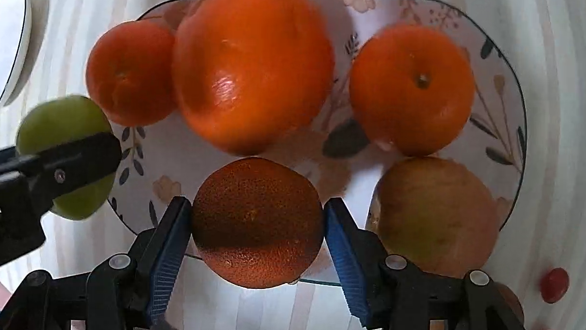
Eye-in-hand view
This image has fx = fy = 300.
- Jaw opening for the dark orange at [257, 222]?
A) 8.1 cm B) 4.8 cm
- B
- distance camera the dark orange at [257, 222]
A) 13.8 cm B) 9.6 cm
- B
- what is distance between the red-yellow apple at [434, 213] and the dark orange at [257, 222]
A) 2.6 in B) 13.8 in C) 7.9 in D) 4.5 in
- A
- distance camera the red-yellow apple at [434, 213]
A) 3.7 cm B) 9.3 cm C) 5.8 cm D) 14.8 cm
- B
